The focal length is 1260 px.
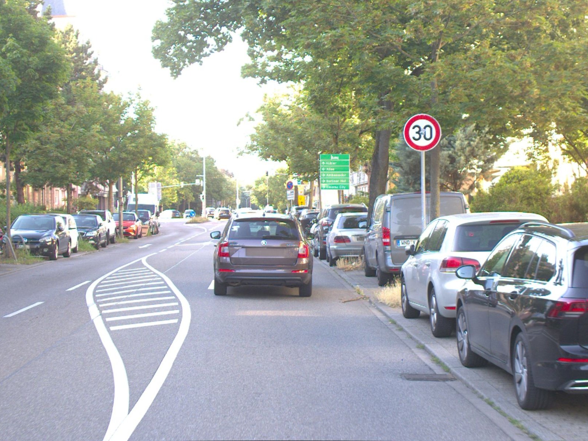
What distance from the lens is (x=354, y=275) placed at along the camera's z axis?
28.9m

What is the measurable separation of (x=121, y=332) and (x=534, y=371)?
21.8ft

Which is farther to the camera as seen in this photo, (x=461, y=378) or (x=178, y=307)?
(x=178, y=307)

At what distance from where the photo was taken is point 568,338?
924cm

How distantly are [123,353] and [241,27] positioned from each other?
17.0 metres

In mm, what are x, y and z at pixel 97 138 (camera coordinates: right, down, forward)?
(-7732, -3223, 49536)

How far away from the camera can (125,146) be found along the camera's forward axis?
198 feet

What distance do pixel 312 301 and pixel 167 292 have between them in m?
2.94

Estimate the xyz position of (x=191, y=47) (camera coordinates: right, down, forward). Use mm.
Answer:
(-2384, -4005, 29276)

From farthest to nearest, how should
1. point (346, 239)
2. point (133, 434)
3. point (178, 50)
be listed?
1. point (346, 239)
2. point (178, 50)
3. point (133, 434)

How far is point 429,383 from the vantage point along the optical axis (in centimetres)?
1189

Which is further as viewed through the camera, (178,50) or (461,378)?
(178,50)

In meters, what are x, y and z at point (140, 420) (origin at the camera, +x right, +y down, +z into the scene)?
(-1.13, 1.46, 9.28)

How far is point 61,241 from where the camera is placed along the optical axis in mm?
39699

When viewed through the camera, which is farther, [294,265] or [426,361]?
[294,265]

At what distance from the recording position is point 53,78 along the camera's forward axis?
127 ft

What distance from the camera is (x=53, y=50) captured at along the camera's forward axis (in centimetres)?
3739

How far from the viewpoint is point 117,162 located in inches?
2417

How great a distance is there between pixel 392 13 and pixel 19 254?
19.2 meters

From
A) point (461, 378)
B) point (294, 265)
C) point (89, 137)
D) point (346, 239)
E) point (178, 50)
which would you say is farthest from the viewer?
point (89, 137)

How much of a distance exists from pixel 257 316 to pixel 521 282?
26.0ft

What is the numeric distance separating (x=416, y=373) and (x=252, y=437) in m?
4.14

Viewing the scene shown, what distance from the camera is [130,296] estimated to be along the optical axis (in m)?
21.5
